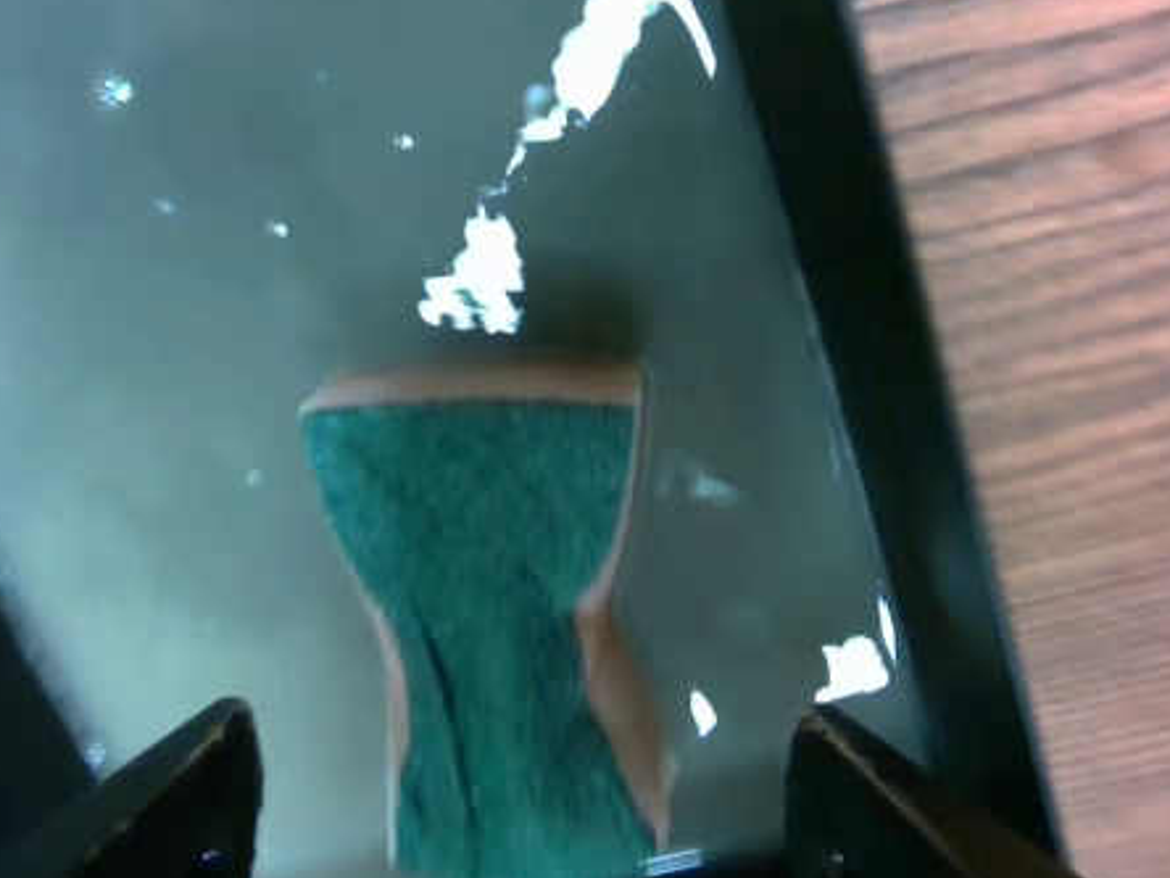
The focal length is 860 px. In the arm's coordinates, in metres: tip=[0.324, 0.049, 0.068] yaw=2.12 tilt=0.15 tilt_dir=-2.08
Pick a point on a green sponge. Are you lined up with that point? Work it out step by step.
Green sponge: pixel (470, 462)
Where the gripper would land: (540, 576)
Gap right in the image ≈ -0.011 m
Gap up in the image ≈ 0.018 m
Image right, in the arm's axes = (cos(yaw), sin(yaw)) = (cos(2.12), sin(2.12)) = (-0.522, 0.853)
Image up, in the arm's axes = (-sin(yaw), cos(yaw)) = (-0.853, -0.522)
Move = gap right * image right + gap up * image up = -0.011 * (-0.522, 0.853) + 0.018 * (-0.853, -0.522) = (-0.010, -0.019) m
Target = tip + move = (0.324, 0.049) + (-0.010, -0.019) = (0.314, 0.030) m
Distance to move = sqrt((-0.010)^2 + (-0.019)^2) = 0.021 m
Lined up (within 0.02 m)? 0.021 >= 0.02, so no
